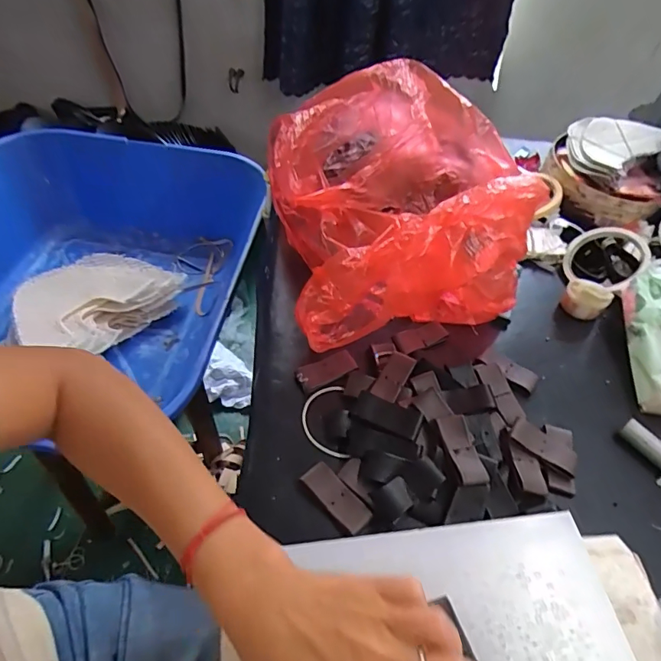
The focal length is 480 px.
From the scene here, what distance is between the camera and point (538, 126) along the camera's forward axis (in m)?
1.494

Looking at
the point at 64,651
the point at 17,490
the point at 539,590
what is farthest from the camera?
the point at 17,490

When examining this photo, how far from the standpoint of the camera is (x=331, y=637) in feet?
0.816

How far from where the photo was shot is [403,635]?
0.252 metres

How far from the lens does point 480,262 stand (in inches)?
15.49

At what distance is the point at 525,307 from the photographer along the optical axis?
0.569 m

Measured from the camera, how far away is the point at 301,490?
39.3 centimetres

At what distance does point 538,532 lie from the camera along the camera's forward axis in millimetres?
350

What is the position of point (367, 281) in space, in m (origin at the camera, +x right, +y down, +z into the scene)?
(0.034, -0.045, 0.435)

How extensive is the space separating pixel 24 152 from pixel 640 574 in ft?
3.649

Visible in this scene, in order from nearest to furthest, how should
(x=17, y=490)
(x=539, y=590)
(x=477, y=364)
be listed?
(x=539, y=590) → (x=477, y=364) → (x=17, y=490)

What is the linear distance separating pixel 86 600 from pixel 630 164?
830 millimetres

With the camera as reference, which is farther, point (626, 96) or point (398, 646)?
point (626, 96)

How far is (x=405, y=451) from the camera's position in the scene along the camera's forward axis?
15.98 inches

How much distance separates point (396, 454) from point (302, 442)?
0.082m

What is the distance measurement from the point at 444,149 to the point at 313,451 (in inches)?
18.24

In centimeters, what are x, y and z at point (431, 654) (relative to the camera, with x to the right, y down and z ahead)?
(5.2, 16.8, 24.7)

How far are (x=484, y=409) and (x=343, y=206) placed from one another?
0.279 metres

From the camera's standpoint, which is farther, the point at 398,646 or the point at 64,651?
the point at 64,651

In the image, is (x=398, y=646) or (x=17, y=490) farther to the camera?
(x=17, y=490)

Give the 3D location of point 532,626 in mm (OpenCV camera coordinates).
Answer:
(131, 192, 310)

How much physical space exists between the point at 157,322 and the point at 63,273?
178 mm

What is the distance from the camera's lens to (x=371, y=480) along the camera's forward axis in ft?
1.304
